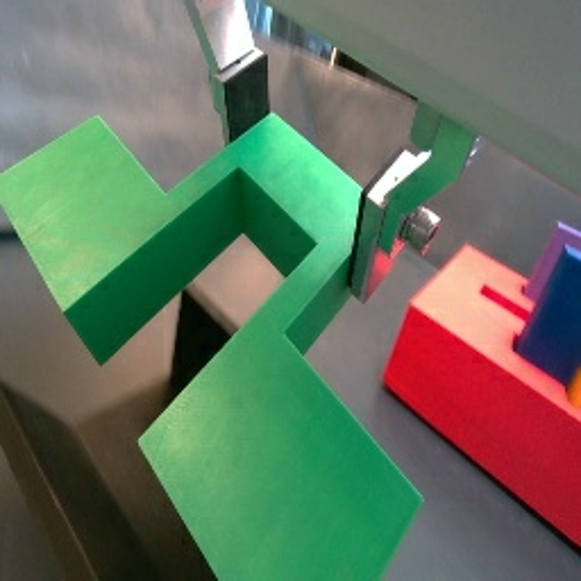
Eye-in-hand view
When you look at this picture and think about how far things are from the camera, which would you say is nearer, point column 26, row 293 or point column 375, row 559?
point column 375, row 559
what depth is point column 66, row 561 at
approximately 0.088 m
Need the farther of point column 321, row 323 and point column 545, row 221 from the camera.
point column 545, row 221
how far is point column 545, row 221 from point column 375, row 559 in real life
approximately 0.477 m
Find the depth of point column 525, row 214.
approximately 0.445 m
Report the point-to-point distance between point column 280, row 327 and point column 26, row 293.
approximately 0.182 m
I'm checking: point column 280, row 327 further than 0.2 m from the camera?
nope
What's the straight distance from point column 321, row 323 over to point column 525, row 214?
approximately 0.438 m
